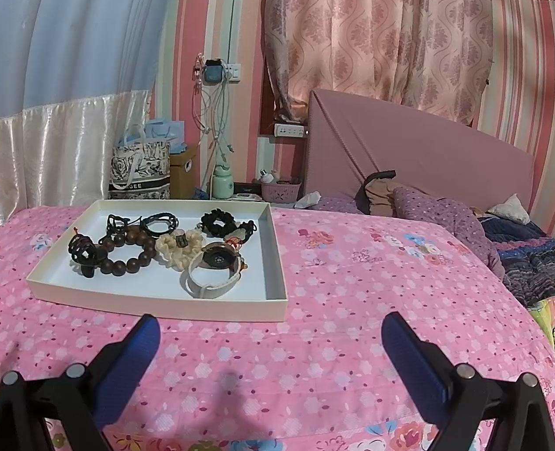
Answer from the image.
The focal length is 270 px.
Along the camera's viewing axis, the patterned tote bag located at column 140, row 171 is 35.0 in out.
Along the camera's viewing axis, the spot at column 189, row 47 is 41.9 in out.
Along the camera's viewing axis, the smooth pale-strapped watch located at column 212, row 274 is 13.6 in out.
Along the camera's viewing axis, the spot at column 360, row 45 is 43.1 in out.
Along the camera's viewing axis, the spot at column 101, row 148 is 27.2 in out.
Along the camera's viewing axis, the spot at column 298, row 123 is 51.1 in out.
